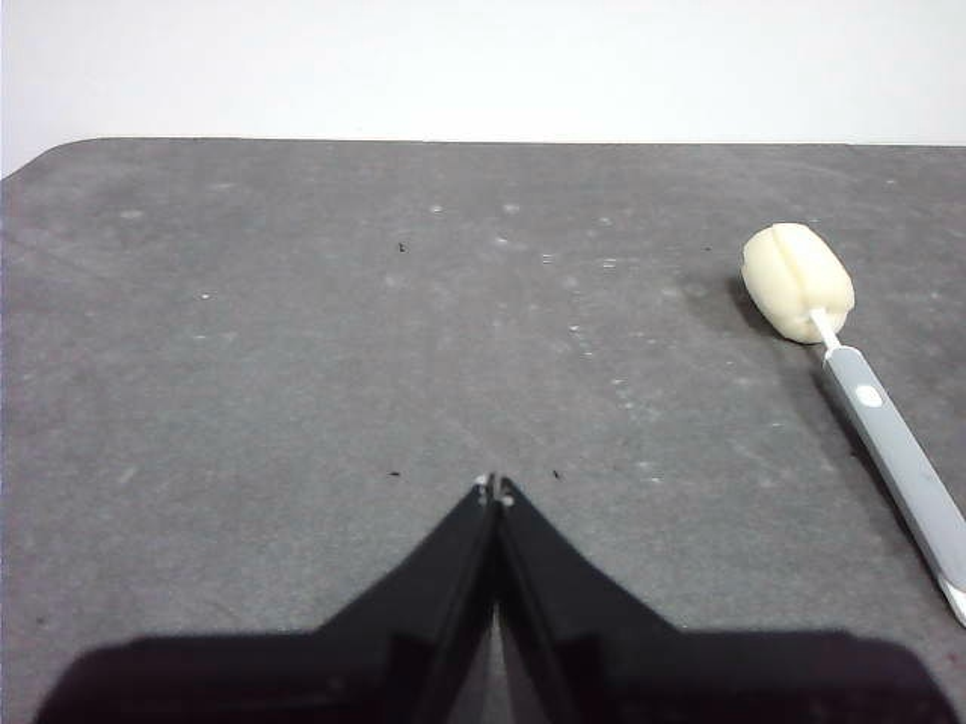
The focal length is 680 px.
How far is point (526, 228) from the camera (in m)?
0.549
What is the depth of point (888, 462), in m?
0.308
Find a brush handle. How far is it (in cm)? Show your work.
Pixel: (930, 512)
Endpoints: (891, 491), (933, 468)
Span in the image = √((933 - 891)² + (491 - 468)²) = 48 px
Actual span ≈ 2.1 cm
Depth = focal length × actual span / span in the image = 680 × 2.1 / 48 = 29.8 cm
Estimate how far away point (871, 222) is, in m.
0.589
